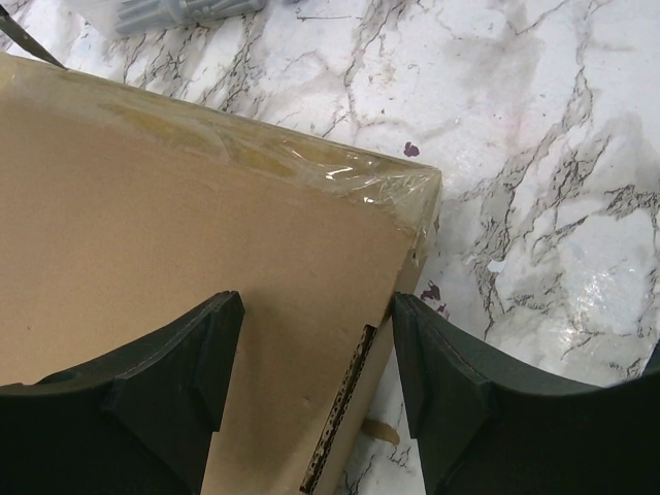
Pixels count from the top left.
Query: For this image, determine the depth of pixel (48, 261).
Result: The depth is 179 millimeters.
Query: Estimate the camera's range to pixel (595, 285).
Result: I'd estimate 184 millimeters.
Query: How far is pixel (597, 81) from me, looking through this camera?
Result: Depth: 206 millimeters.
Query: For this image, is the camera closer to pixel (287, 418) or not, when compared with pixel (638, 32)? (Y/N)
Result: Y.
